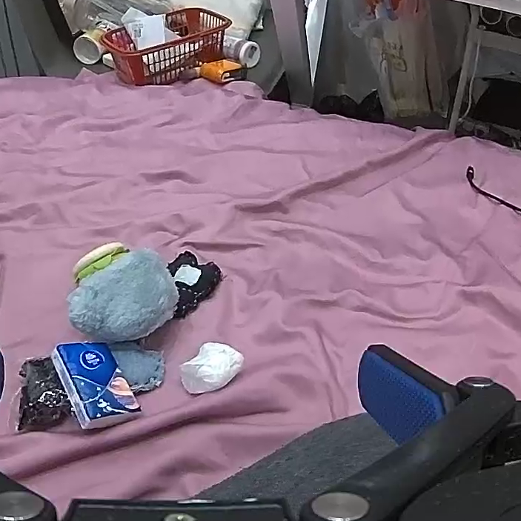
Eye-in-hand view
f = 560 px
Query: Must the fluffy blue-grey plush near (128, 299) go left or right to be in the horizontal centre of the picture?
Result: Right.
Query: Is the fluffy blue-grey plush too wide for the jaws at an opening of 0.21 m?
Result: Nope.
